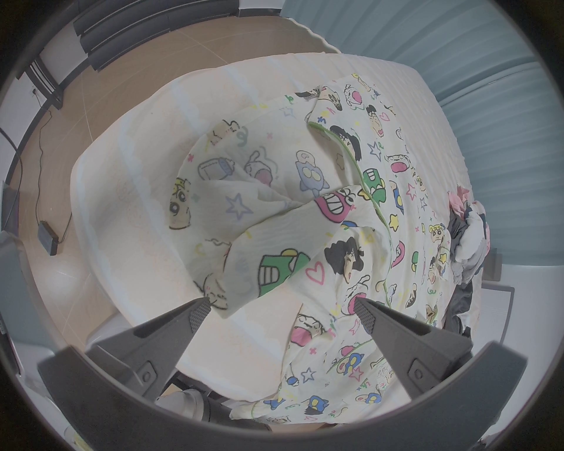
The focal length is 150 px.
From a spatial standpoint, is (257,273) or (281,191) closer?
(257,273)

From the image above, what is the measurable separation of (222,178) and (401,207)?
0.804 feet

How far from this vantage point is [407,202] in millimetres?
206

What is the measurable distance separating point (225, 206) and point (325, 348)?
0.195m

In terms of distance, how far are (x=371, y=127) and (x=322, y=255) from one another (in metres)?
0.203

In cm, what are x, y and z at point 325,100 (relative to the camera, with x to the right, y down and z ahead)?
(5.7, -16.0, 15.6)

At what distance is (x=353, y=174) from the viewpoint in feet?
0.513

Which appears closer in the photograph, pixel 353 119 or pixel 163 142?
pixel 163 142

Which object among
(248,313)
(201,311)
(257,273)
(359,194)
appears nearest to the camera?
(201,311)

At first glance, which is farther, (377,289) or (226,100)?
(377,289)

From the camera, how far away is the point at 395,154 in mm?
220

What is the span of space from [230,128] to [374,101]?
0.296 metres

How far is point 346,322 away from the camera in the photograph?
0.169 meters

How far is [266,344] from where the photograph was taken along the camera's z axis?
137mm

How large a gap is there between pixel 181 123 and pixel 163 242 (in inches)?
4.83

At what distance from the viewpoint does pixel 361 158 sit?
6.27 inches

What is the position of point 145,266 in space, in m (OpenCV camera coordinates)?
(-0.124, 0.038, 0.107)

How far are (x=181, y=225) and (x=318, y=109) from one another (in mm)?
193

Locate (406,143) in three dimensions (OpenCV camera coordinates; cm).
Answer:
(27.1, -17.7, 24.7)

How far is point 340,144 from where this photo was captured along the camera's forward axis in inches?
5.85

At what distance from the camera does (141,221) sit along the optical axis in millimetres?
109

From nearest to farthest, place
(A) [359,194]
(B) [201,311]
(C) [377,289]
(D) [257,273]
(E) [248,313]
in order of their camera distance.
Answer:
(B) [201,311]
(D) [257,273]
(E) [248,313]
(A) [359,194]
(C) [377,289]

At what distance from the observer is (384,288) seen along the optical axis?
196 mm
